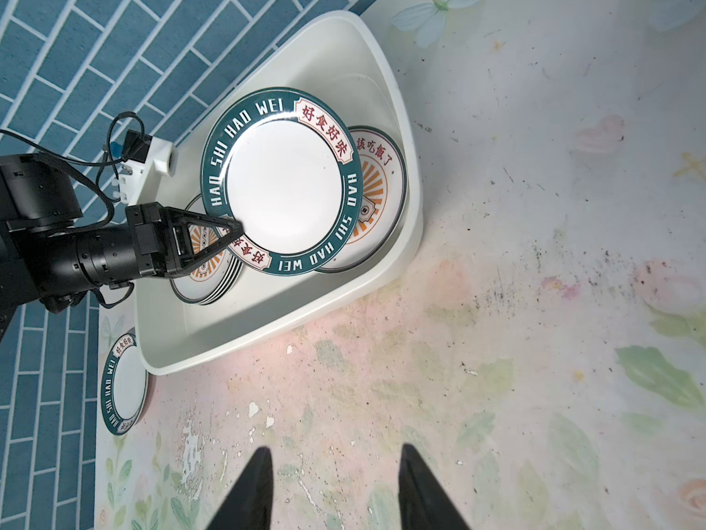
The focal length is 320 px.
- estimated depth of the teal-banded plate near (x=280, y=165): 13.3 inches
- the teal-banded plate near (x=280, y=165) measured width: 6.2 inches
